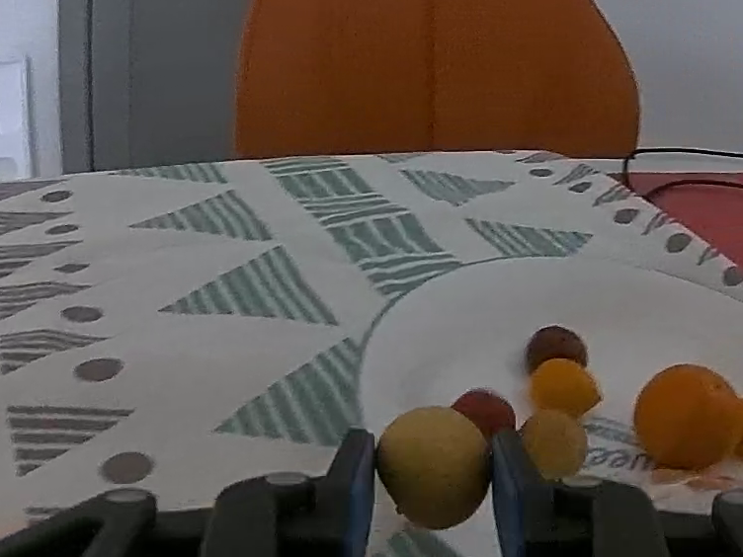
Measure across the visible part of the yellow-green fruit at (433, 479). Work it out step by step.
Real span ≈ 2.3 cm
Endpoints: (433, 407), (433, 528)
Span in pixels = 528 - 407 = 121 px
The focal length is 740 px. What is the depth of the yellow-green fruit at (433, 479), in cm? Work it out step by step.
Distance from the camera = focal length * real span / span in pixels = 740 * 2.3 / 121 = 14.1 cm
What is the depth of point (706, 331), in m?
0.312
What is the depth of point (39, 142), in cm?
143.5
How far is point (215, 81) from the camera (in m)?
1.566
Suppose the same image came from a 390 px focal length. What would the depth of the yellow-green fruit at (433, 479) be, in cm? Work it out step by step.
Distance from the camera = focal length * real span / span in pixels = 390 * 2.3 / 121 = 7.4 cm
